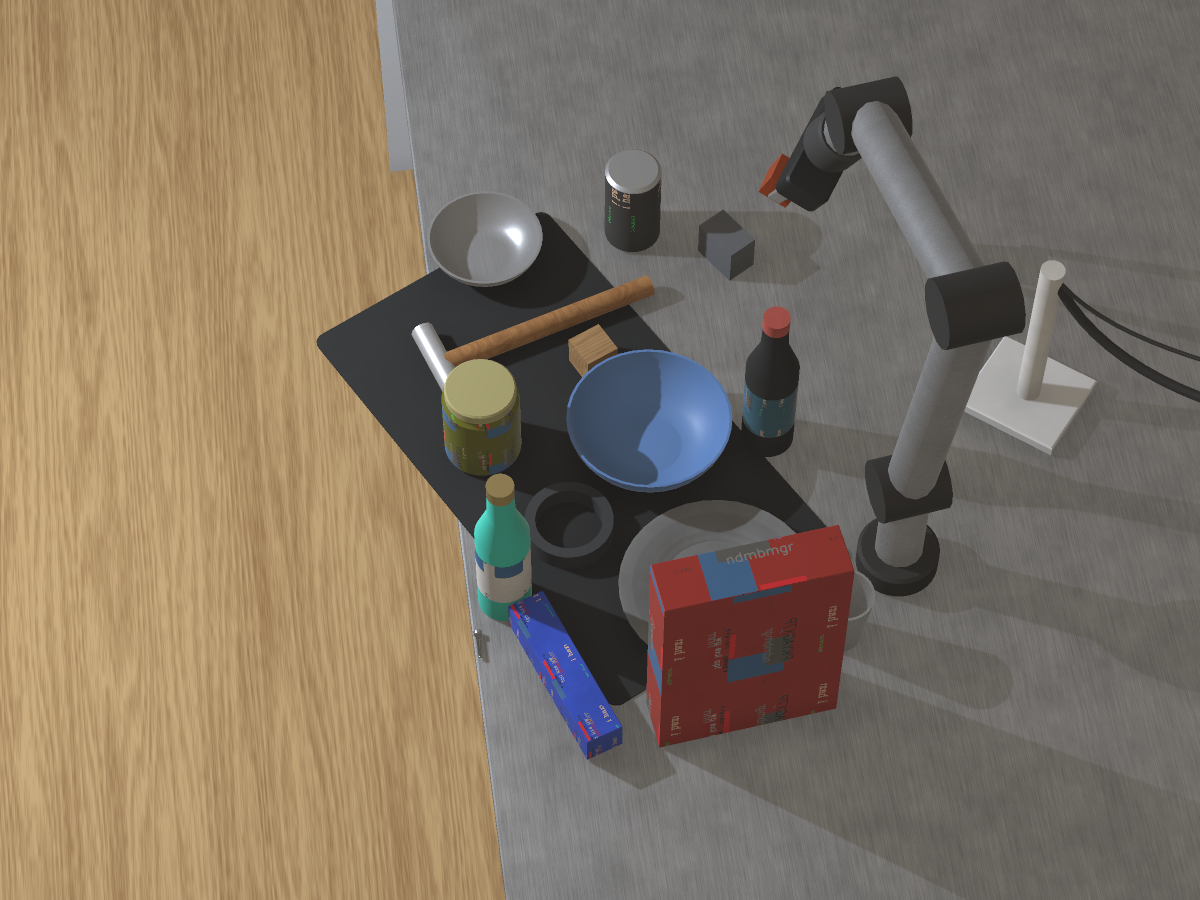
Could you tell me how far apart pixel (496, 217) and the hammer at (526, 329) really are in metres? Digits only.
0.18
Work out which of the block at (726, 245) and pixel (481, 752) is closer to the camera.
block at (726, 245)
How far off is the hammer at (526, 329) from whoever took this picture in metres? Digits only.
3.67
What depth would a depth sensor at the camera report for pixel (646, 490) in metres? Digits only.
3.52
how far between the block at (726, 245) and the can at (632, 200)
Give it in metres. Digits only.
0.13
